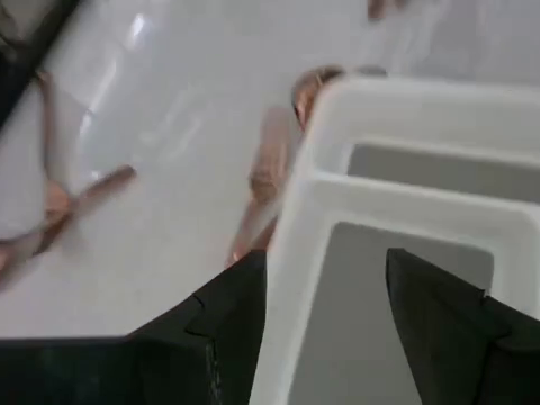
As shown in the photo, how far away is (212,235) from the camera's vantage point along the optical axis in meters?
0.261

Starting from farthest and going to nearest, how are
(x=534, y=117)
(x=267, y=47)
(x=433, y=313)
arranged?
1. (x=267, y=47)
2. (x=534, y=117)
3. (x=433, y=313)

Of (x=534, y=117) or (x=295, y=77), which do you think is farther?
(x=295, y=77)

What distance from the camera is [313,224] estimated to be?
21.7 cm

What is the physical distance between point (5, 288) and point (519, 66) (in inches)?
16.26

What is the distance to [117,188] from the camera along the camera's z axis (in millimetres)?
301

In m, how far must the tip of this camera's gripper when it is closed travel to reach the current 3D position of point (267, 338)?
0.097

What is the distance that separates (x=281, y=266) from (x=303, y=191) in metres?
0.042

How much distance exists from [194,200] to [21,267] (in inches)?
5.94

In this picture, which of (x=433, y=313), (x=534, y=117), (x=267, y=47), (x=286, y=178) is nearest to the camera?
(x=433, y=313)

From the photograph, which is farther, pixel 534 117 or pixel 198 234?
pixel 198 234

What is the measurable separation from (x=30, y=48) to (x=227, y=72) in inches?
8.61

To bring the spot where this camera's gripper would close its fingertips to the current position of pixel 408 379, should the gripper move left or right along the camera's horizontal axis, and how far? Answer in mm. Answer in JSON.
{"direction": "right", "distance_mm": 56}

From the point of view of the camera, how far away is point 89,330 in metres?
0.263

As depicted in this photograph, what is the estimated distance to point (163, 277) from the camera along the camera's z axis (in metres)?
0.260

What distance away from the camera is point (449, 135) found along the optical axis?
0.216 metres

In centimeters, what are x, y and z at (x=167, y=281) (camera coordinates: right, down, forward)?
(-7.1, 5.5, 25.8)

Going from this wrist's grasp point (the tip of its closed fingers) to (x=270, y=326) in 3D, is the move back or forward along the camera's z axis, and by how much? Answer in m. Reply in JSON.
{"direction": "forward", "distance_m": 0.082}

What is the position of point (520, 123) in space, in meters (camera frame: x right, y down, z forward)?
(0.138, -0.044, 0.189)

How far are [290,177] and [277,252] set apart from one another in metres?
0.081

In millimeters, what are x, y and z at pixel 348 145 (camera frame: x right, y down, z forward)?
(54, -39, 247)

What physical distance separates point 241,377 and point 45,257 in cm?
28.0

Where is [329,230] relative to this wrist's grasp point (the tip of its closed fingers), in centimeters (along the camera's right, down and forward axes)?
(1.9, -0.3, 12.2)

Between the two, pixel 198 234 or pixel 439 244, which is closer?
pixel 439 244

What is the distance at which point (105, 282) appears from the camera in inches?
10.74

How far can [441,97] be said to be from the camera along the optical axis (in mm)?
194

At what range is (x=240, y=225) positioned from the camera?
0.256 metres
